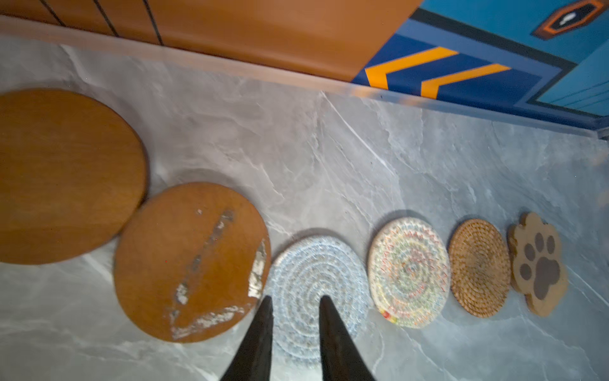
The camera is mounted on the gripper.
Q1. Does the end effector have to travel left to line up with the paw-print coaster seen at (x=538, y=267)? Reply YES or NO.
A1. NO

Q2. Does the end effector have to travel left to line up with the matte brown disc seen at (x=75, y=167)? Reply YES or NO.
A2. YES

Q3. Does the end effector have to travel left to line up with the rattan coaster seen at (x=476, y=249)? Reply YES or NO.
A3. NO

Q4. How far ahead, along the approach direction, is the paw-print coaster seen at (x=538, y=267) from the gripper fingers?
A4. around 0.147 m

